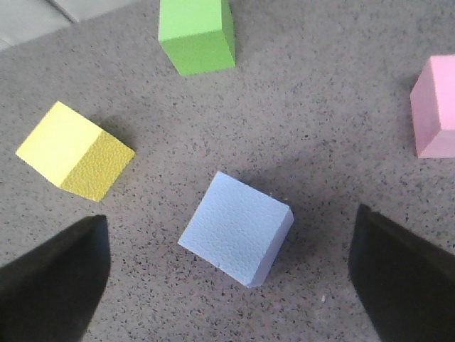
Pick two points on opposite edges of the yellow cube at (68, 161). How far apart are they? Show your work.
Physical size ≈ 5.8 cm
Endpoints: (53, 183), (95, 124)
Apparent size = sqrt((95 - 53)^2 + (183 - 124)^2) = 72 px
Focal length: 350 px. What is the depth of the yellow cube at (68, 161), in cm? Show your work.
Distance from the camera = focal length * physical size / apparent size = 350 * 5.8 / 72 = 28.2 cm
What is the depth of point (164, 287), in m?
0.299
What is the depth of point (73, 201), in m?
0.348
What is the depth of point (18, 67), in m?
0.431
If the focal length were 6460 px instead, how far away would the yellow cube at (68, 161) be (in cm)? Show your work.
Distance from the camera = focal length * physical size / apparent size = 6460 * 5.8 / 72 = 520.4 cm
